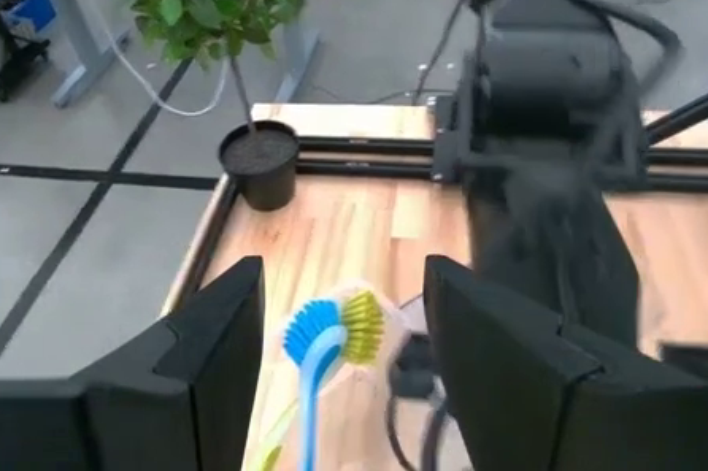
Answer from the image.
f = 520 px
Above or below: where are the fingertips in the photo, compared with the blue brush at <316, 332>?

The fingertips appear above the blue brush at <316, 332> in the photo.

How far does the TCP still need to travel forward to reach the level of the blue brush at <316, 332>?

Still 11.5 in.

